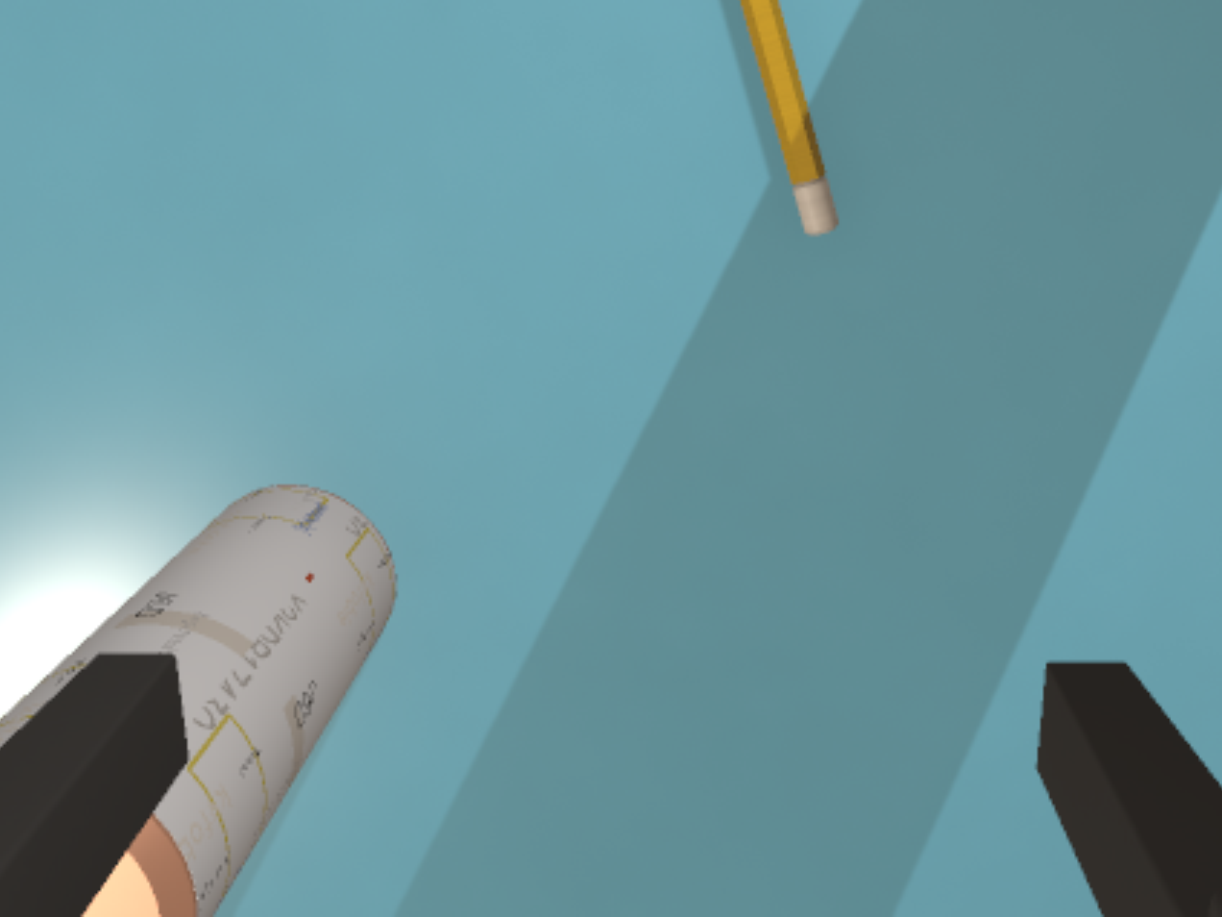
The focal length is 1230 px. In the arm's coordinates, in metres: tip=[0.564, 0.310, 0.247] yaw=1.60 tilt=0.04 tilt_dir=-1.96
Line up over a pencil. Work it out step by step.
Pencil: at (765, 18)
Going straight down, the gripper lands at: (681, 339)
Error right in the image ≈ 0.020 m
Error up in the image ≈ 0.078 m
Image right, in the arm's axes = (cos(yaw), sin(yaw)) = (cos(1.60), sin(1.60)) = (-0.029, 1.000)
Image up, in the arm's axes = (-sin(yaw), cos(yaw)) = (-1.000, -0.029)
Move = error right · image right + error up · image up = 0.020 · (-0.029, 1.000) + 0.078 · (-1.000, -0.029) = (-0.079, 0.018) m
Goal = tip + move = (0.564, 0.310) + (-0.079, 0.018) = (0.485, 0.328) m
Length of the move = √((-0.079)² + 0.018²) = 0.081 m
Lined up already (within 0.02 m)? 0.081 ≥ 0.02, so no
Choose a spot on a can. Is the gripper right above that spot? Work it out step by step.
Can: at (246, 681)
Going straight down, the gripper lands at: (681, 339)
Error right in the image ≈ -0.081 m
Error up in the image ≈ -0.049 m
Image right, in the arm's axes = (cos(yaw), sin(yaw)) = (cos(1.60), sin(1.60)) = (-0.029, 1.000)
Image up, in the arm's axes = (-sin(yaw), cos(yaw)) = (-1.000, -0.029)
Move = error right · image right + error up · image up = -0.081 · (-0.029, 1.000) + (-0.049) · (-1.000, -0.029) = (0.051, -0.080) m
Goal = tip + move = (0.564, 0.310) + (0.051, -0.080) = (0.615, 0.230) m
Length of the move = √(0.051² + (-0.080)²) = 0.095 m
Lined up (within 0.02 m)? 0.095 ≥ 0.02, so no
